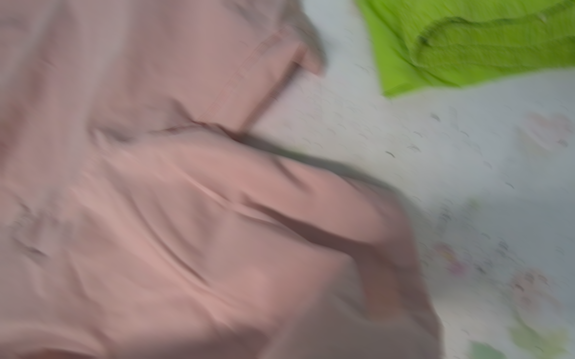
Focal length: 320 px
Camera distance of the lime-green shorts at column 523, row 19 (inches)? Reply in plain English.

The distance from the camera to the lime-green shorts at column 523, row 19 is 10.3 inches.

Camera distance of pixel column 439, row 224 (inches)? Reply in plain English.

The depth of pixel column 439, row 224 is 9.7 inches.

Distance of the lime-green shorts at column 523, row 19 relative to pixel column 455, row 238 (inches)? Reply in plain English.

In the real scene, pixel column 455, row 238 and the lime-green shorts at column 523, row 19 are separated by 6.8 inches, point to point.

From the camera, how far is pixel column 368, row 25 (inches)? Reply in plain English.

Pixel column 368, row 25 appears at a camera distance of 11.9 inches.

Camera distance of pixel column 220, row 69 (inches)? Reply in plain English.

Relative to the camera, pixel column 220, row 69 sits at a depth of 12.3 inches.

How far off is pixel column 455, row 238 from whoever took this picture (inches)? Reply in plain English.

From where the picture was taken, pixel column 455, row 238 is about 9.5 inches away.

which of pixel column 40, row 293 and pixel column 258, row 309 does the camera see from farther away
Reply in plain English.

Comparing how far pixel column 40, row 293 and pixel column 258, row 309 are from the camera, the farther is pixel column 40, row 293.

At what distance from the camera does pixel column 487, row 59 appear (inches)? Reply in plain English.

The camera depth at pixel column 487, row 59 is 10.9 inches.

